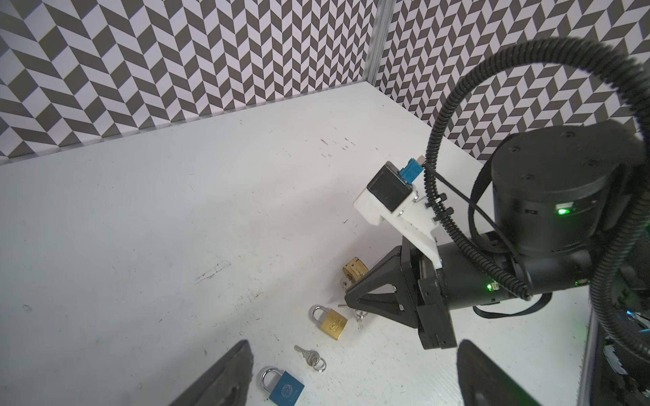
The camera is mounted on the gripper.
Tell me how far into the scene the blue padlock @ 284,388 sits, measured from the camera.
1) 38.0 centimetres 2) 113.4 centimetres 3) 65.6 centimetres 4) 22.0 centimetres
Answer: 4
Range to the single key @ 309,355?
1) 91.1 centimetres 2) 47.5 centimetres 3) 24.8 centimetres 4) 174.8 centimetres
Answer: 3
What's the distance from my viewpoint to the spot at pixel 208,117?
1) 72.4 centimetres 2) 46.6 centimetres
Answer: 2
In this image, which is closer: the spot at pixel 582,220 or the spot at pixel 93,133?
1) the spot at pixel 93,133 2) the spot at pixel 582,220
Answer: 2
